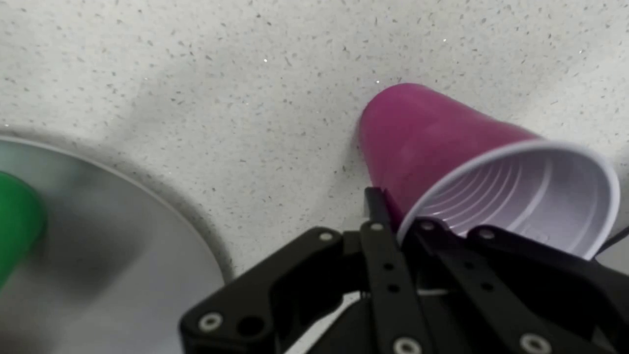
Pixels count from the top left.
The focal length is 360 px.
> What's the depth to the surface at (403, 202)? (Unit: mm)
Approx. 138mm.
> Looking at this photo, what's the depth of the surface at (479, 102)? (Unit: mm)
Approx. 240mm.
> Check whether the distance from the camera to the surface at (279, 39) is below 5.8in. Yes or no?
No.
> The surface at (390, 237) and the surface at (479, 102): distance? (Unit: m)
Approx. 0.17m.
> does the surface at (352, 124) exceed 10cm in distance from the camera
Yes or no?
Yes.
